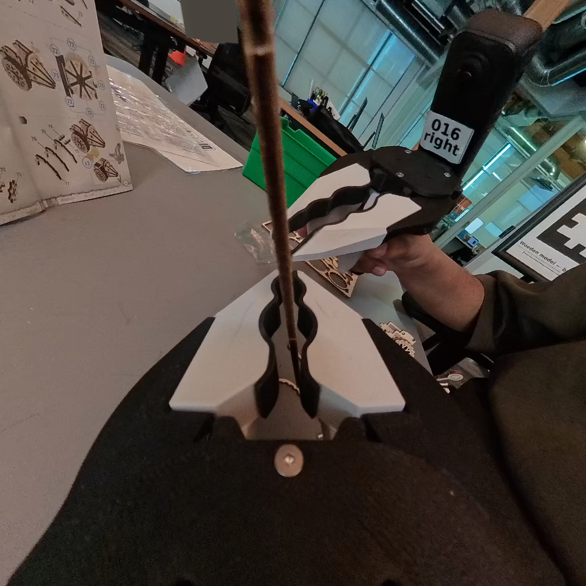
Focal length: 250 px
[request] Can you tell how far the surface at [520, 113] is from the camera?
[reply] About 410.5 cm
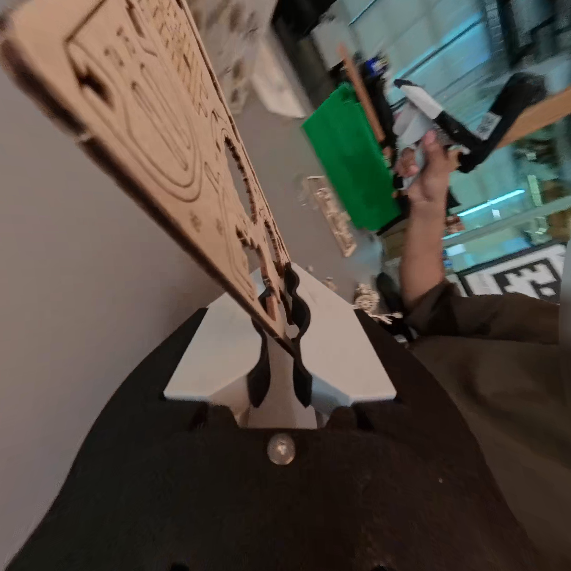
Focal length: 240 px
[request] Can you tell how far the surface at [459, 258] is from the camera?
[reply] About 448.0 cm
